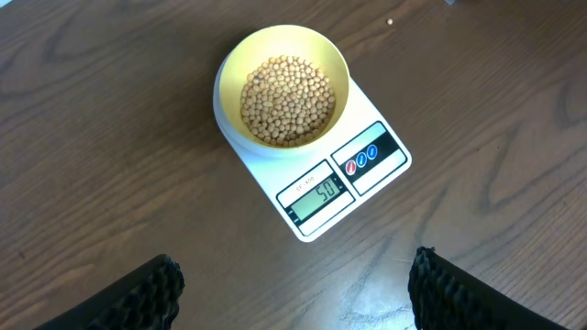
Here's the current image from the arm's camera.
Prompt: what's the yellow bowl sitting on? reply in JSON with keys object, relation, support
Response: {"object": "yellow bowl", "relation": "on", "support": "white digital scale"}

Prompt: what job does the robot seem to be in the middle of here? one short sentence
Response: It seems to be weighing out something on a kitchen scale.

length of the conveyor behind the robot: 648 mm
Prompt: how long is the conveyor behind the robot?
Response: 648 mm

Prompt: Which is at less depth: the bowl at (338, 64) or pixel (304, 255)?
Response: The bowl at (338, 64).

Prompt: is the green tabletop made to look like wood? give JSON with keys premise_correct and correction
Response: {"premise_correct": false, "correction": "the tabletop is brown, not green, and it does have a wood-grain look"}

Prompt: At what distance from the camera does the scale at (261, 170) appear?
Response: Roughly 316 mm.

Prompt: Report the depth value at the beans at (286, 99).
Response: Roughly 304 mm.

